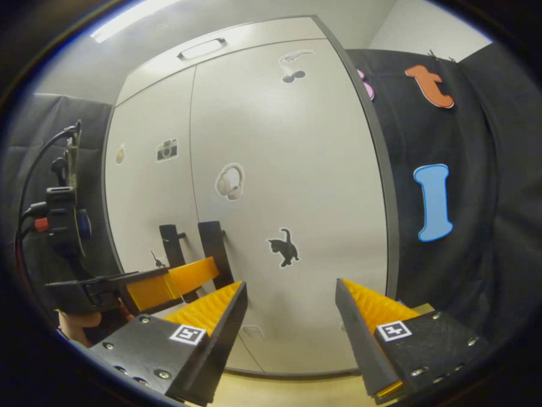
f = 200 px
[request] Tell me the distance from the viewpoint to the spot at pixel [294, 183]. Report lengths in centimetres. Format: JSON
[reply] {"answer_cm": 22.2}
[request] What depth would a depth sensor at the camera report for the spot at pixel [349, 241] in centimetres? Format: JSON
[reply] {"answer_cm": 21.2}
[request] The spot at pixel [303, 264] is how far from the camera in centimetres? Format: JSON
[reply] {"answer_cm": 22.4}
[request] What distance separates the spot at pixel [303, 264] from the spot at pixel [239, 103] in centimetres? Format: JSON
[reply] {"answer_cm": 25.7}
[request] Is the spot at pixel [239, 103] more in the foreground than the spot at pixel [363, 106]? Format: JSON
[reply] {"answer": false}
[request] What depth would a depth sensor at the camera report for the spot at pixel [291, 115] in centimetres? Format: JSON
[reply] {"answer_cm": 22.1}
